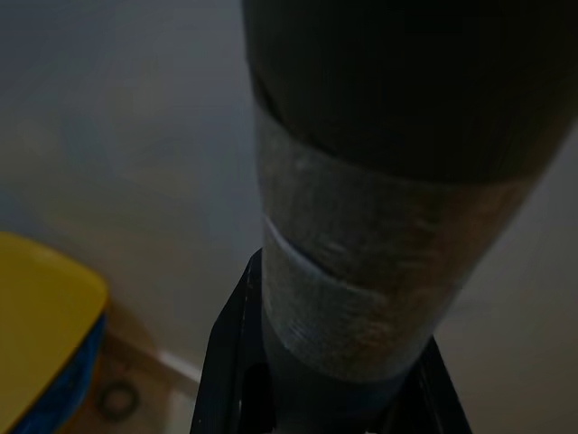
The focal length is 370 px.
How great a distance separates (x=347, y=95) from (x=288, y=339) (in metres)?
0.037

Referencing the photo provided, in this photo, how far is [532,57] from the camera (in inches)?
1.38

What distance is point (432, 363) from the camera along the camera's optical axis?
67 millimetres

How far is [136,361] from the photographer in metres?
0.780

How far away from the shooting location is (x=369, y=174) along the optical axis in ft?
0.134

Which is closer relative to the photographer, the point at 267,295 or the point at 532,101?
the point at 532,101

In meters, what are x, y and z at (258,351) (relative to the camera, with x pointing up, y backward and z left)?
(-0.024, -0.065, 0.006)

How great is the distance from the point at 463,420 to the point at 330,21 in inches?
2.61

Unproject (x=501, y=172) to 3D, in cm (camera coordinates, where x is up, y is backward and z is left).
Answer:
(0.4, -3.7, -2.1)

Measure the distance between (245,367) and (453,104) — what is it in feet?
0.172

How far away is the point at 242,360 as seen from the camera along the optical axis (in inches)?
2.56

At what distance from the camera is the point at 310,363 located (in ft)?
0.187

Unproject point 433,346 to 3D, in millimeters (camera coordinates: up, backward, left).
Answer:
(-25, -70, -27)

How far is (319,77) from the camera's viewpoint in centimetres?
3.7

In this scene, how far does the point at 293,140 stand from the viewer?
0.040m

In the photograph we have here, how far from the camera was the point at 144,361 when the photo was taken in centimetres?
77.1

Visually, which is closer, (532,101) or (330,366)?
(532,101)

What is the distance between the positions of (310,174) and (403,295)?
2.1cm

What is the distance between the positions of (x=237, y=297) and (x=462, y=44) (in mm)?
61

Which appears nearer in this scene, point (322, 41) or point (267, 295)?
point (322, 41)
